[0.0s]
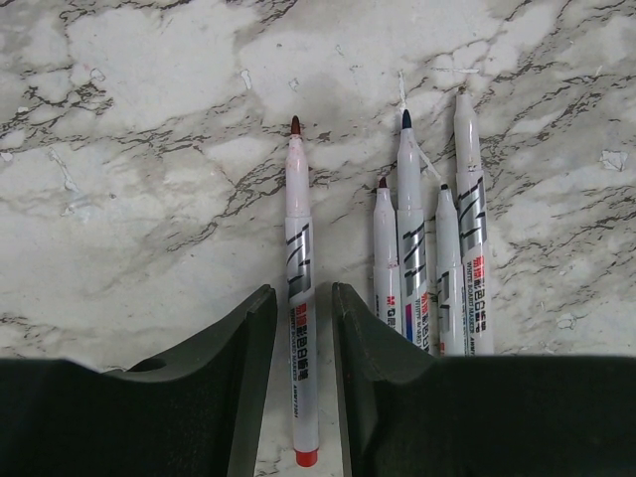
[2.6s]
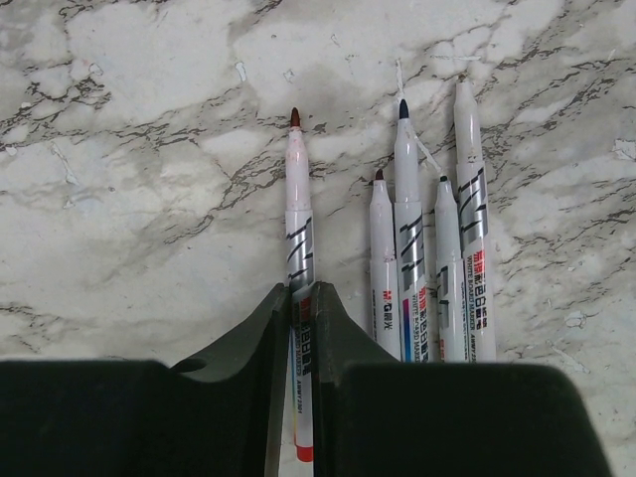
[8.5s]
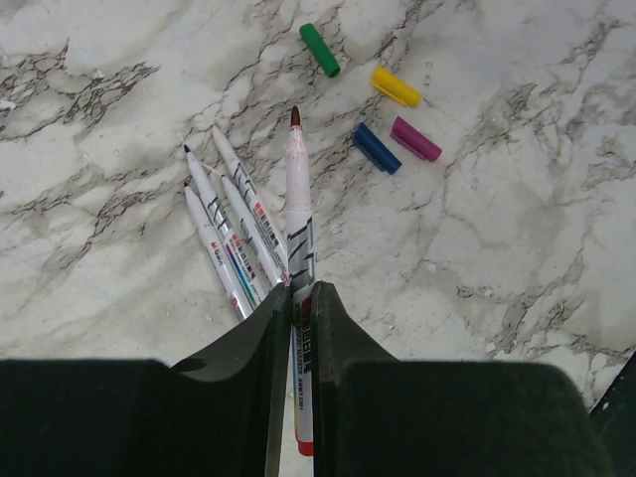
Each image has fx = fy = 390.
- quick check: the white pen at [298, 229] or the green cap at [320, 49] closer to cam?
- the white pen
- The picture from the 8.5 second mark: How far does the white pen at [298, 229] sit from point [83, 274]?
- approximately 15.0cm
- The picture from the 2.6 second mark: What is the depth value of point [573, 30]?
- approximately 13.9cm
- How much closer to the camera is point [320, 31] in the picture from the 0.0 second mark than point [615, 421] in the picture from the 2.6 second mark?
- 2.5cm
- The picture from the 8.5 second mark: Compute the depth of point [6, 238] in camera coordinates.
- approximately 21.7cm
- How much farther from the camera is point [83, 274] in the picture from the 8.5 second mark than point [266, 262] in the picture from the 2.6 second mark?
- 7.2cm
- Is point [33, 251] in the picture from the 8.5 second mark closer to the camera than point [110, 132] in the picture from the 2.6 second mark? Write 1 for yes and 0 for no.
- 0
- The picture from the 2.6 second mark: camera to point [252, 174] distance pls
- approximately 14.5cm
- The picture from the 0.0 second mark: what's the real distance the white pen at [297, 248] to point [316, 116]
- approximately 4.9cm
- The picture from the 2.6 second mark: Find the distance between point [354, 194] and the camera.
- approximately 14.7cm
